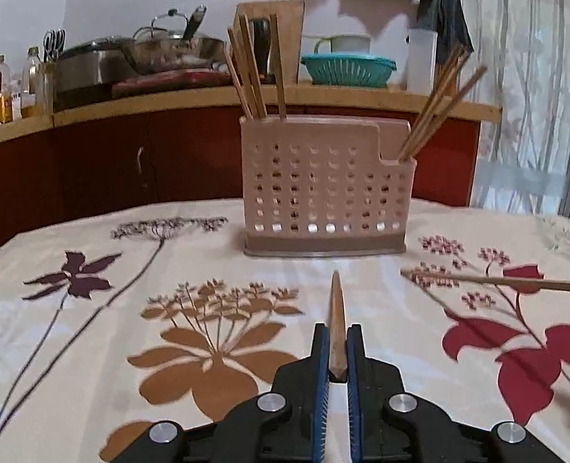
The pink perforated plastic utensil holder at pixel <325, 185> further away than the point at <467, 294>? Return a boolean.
true
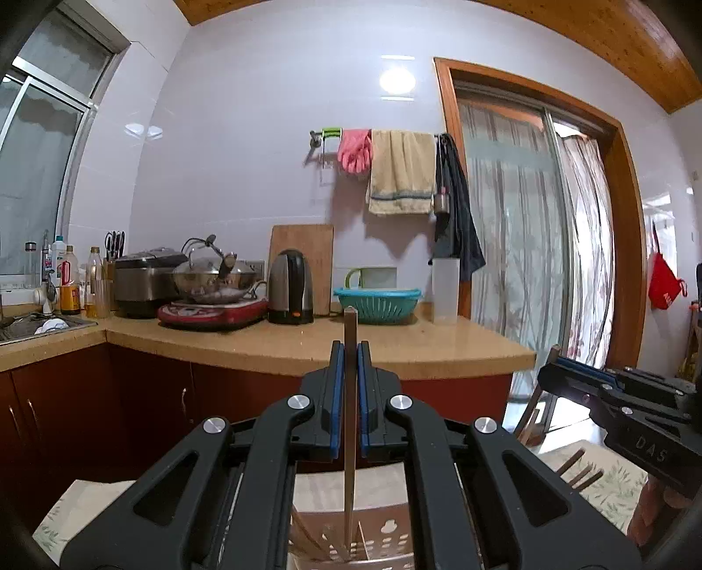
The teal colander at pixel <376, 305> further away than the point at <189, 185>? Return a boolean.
false
